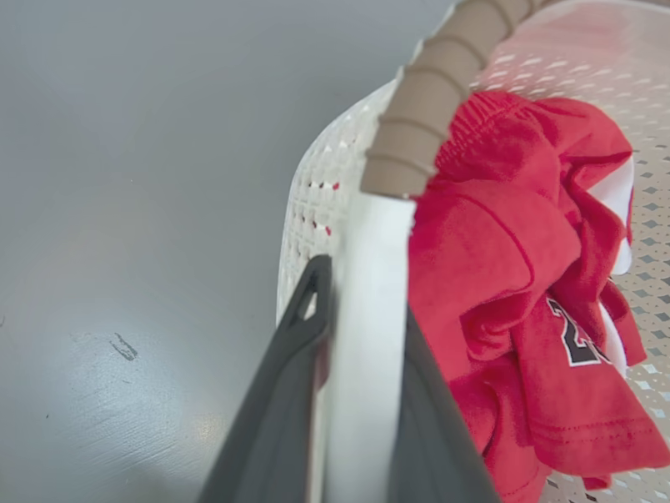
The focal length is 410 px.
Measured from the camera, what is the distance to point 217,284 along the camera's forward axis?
21.5cm

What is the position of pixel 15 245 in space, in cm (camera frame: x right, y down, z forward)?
(-14.5, -0.3, 18.1)

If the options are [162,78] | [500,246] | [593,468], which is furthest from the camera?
[162,78]

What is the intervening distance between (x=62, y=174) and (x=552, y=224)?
200 mm

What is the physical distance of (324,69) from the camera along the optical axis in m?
0.209

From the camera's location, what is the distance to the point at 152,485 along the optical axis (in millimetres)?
232

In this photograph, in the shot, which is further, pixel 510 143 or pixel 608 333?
pixel 608 333

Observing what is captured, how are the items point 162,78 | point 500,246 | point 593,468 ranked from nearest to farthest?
point 500,246 < point 593,468 < point 162,78

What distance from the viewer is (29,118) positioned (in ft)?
0.568

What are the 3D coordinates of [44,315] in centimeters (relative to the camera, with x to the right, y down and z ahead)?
(-13.8, 3.1, 19.1)

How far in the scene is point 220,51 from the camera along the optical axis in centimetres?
19.3

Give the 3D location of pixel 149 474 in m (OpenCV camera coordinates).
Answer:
(-0.105, 0.126, 0.229)

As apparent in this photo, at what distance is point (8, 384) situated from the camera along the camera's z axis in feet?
0.624

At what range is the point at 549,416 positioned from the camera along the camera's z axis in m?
0.147

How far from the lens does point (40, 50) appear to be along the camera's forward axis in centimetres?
16.9

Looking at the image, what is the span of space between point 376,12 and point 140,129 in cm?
13.5

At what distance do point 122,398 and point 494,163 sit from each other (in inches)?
8.26

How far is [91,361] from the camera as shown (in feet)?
0.662

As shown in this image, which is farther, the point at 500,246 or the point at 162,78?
the point at 162,78

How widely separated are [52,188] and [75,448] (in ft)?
0.447

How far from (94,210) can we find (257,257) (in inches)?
3.16

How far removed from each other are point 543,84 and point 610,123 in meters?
0.040

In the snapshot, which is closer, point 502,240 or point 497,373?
point 502,240
